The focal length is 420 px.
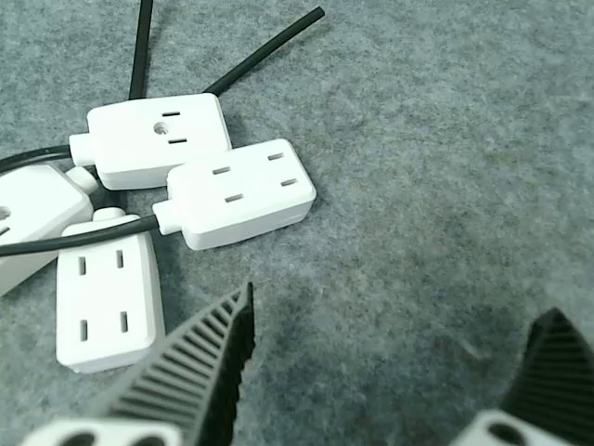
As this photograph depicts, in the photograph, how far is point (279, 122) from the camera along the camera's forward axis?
190 millimetres

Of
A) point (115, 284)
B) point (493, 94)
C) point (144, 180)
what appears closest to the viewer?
point (115, 284)

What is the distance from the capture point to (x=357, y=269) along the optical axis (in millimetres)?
167

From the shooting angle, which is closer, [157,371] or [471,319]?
[157,371]

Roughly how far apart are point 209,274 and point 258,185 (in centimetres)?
4.0

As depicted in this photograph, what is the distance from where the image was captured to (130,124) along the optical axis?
0.156 meters

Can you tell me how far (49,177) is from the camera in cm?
15.4

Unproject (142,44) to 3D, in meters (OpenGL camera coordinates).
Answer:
(-0.071, 0.084, -0.195)

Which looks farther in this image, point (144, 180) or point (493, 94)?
point (493, 94)

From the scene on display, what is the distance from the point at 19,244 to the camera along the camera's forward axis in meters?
0.138

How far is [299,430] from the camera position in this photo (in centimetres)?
14.4

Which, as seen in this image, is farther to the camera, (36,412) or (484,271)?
(484,271)

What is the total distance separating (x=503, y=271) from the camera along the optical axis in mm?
171

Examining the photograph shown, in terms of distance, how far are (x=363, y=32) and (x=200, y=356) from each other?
18.4 centimetres

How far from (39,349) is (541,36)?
273mm

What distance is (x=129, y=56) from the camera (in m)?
0.199

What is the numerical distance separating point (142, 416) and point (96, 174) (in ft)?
0.379

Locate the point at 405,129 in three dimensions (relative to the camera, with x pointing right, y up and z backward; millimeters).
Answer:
(51, 44, -193)

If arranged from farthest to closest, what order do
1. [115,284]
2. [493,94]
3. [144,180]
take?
[493,94] → [144,180] → [115,284]

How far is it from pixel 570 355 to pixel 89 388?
0.143 m

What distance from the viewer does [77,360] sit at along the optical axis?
12.8 centimetres

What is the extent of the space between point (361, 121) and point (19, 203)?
0.464 ft

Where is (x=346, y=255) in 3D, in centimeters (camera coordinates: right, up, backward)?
(2.1, -1.2, -16.9)
